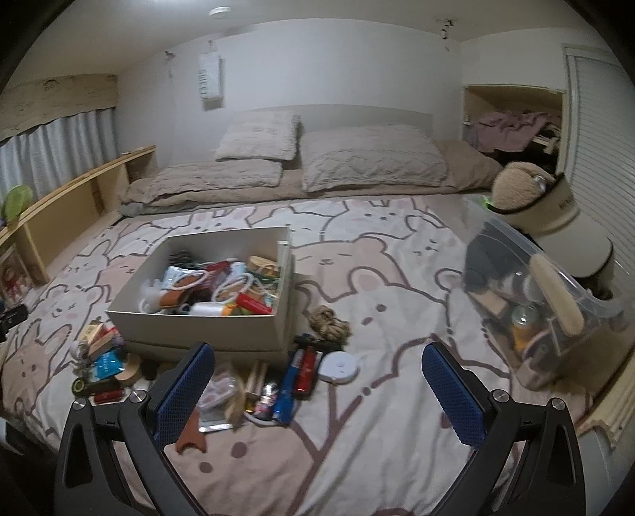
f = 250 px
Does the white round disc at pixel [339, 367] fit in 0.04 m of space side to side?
no
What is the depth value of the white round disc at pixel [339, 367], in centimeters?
About 34.1 cm from the camera.
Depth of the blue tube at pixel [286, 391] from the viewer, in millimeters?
The blue tube at pixel [286, 391] sits about 311 mm away.
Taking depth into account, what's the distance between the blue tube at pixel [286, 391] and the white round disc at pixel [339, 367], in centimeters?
8.6 cm or so.
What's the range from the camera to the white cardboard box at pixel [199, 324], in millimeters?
Depth: 296 mm.
